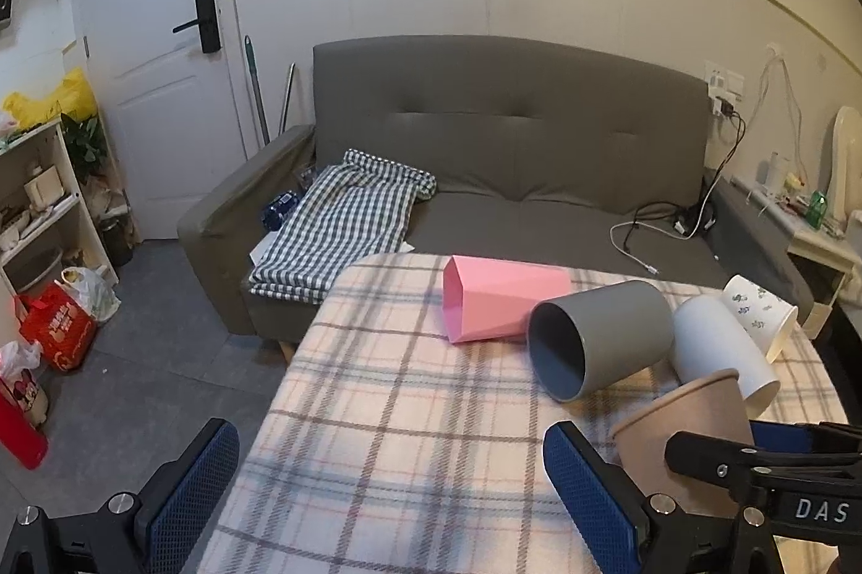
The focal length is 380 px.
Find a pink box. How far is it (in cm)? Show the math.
Pixel: (488, 296)
Edge pixels: (506, 336), (508, 260)
Apparent size = √((508 − 506)² + (336 − 260)²) = 76 px
Physical size ≈ 5.6 cm
Depth = focal length × physical size ÷ apparent size = 380 × 5.6 ÷ 76 = 28.0 cm
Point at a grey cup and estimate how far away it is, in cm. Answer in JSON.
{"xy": [587, 340], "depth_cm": 20.5}
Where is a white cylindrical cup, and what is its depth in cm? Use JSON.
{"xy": [711, 340], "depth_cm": 20.0}
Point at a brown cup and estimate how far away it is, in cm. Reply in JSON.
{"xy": [707, 405], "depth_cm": 13.0}
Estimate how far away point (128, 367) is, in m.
1.01
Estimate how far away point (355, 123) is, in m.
0.98
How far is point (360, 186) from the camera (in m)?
0.90
